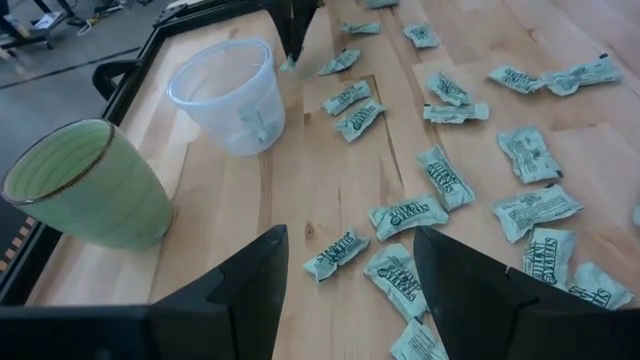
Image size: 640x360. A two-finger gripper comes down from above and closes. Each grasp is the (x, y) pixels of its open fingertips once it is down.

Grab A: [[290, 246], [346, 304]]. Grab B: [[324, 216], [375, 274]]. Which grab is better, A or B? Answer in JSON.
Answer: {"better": "A", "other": "slips"}

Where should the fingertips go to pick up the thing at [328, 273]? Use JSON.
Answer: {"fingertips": [[307, 239], [347, 299]]}

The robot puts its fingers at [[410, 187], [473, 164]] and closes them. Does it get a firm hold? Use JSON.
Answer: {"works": true}

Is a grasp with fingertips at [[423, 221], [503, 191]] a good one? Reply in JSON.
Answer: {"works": false, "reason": "slips"}

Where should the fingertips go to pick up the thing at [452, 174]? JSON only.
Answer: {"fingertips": [[409, 185], [479, 168]]}

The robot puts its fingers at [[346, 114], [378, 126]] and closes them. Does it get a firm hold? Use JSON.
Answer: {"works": true}

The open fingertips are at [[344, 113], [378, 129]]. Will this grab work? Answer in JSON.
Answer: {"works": true}

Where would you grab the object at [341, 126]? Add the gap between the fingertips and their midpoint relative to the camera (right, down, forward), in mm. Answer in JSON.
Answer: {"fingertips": [[346, 112], [378, 131]], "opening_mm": 48, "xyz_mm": [39, -64, 334]}

